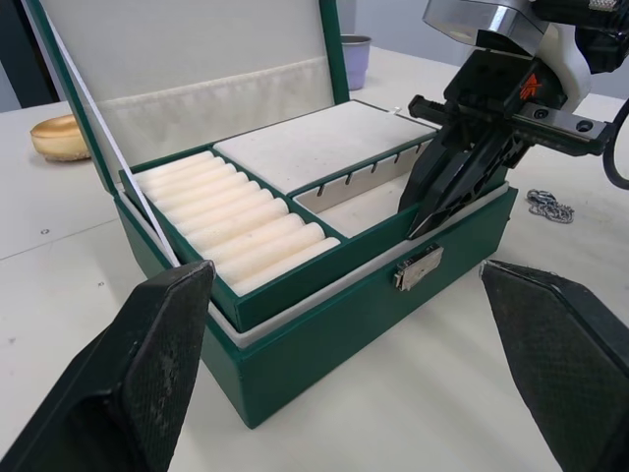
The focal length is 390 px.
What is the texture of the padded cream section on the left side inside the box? It has a row of soft, rounded ridges running side by side.
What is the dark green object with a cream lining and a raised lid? It is a jewelry box.
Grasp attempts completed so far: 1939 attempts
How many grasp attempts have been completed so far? 1939 attempts
At what distance from the camera does the point at (x=534, y=312) appear? (in cm) 7.8
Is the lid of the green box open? Yes, the lid of the green box is open.
